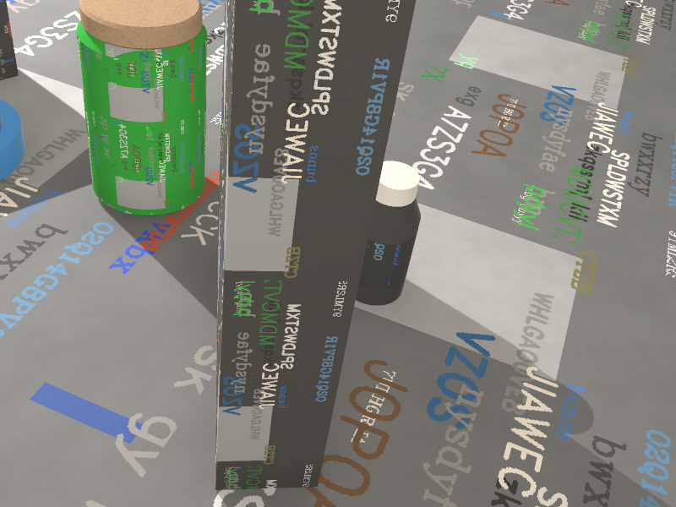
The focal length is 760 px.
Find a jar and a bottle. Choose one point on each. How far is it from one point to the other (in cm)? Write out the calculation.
Jar: pixel (144, 101), depth: about 48.5 cm
Bottle: pixel (390, 235), depth: about 47.4 cm
Offset in the image plane: about 17.7 cm
Depth offset = 48.5 - 47.4 = 1.1 cm
Total distance = sqrt(offset in the image plane^2 + depth offset^2) = sqrt(17.7^2 + 1.1^2) = 17.7 cm
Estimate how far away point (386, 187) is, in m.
0.459
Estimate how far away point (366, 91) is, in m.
0.248
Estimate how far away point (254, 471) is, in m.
0.390
